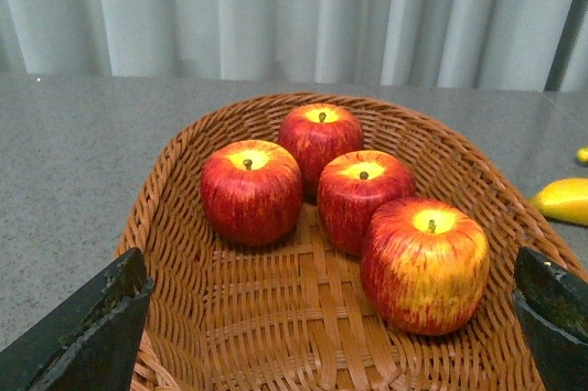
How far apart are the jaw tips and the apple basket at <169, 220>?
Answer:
189 millimeters
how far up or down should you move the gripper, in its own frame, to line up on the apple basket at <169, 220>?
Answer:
down by 98 millimeters
